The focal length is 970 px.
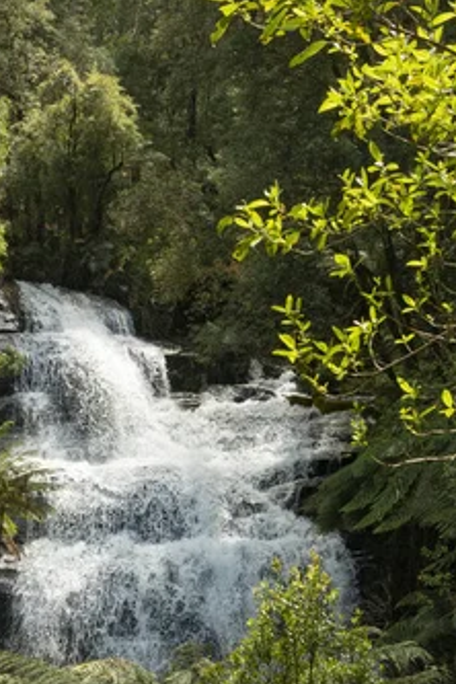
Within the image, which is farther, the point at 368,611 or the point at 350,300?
the point at 350,300

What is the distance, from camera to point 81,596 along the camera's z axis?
35.9ft

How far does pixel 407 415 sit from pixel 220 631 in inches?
351

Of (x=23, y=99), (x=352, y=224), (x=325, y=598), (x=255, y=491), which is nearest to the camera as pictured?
(x=352, y=224)

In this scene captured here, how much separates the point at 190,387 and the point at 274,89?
18.7 feet

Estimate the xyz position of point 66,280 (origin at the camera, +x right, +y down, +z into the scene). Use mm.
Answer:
(-3336, -1267, 20070)

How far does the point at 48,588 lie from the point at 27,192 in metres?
11.5

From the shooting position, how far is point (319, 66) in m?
13.2

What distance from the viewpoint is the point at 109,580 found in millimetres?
11168

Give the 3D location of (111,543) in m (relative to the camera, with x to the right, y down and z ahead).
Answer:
(-1.47, 2.55, 12.03)

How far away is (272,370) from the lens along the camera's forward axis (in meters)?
17.9

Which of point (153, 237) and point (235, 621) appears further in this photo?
point (153, 237)

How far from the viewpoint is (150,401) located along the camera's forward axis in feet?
53.8

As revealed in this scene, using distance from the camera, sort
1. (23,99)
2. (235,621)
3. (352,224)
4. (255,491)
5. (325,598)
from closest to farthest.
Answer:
(352,224)
(325,598)
(235,621)
(255,491)
(23,99)

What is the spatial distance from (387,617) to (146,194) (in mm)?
9069

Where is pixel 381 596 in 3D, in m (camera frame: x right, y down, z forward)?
(1.82, 3.03, 11.41)

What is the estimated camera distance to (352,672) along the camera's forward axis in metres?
3.54

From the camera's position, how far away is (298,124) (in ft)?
43.8

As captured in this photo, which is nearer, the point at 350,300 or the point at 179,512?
the point at 179,512

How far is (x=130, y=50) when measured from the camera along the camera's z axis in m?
25.2

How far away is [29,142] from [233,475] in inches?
394

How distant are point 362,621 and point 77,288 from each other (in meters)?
10.9

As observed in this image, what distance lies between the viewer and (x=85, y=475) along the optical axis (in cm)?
1336
